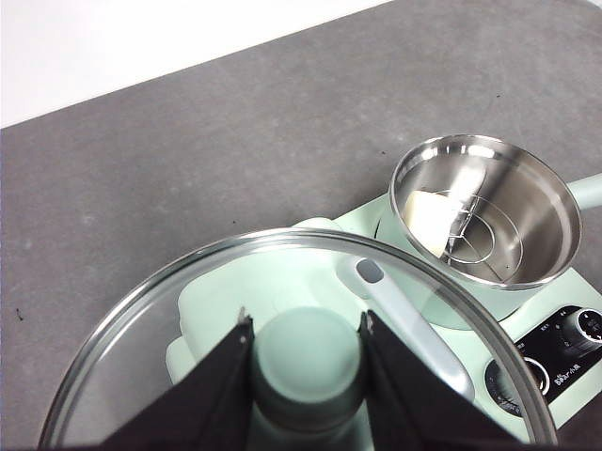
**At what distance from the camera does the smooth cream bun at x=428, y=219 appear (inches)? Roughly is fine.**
15

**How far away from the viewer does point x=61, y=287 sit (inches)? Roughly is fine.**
17

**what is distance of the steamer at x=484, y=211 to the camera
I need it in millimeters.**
423

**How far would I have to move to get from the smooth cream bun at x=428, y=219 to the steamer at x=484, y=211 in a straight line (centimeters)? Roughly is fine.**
8

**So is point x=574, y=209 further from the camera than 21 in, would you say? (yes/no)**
no

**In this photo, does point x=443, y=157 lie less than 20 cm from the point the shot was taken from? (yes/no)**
no

